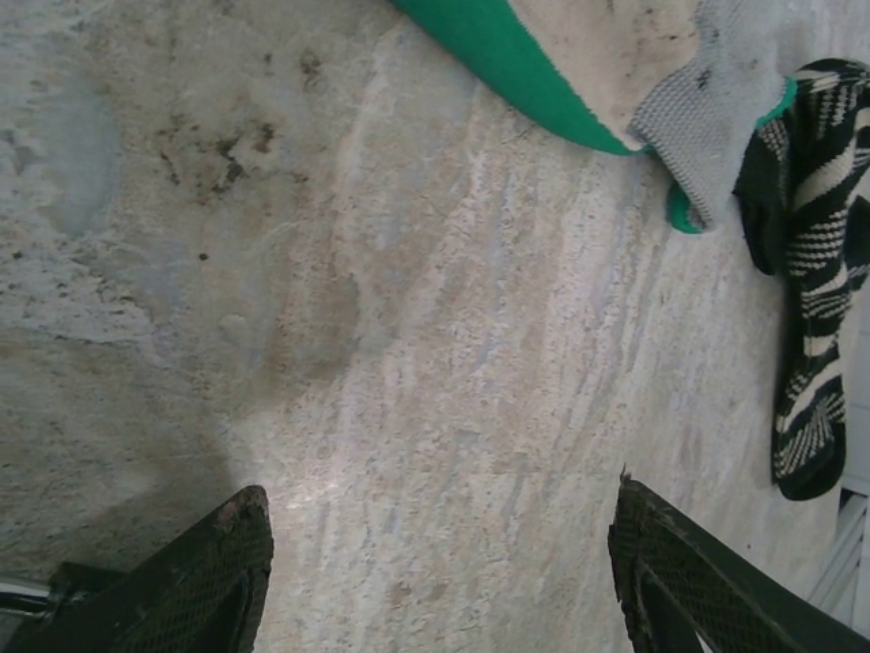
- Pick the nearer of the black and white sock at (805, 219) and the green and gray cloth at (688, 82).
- the green and gray cloth
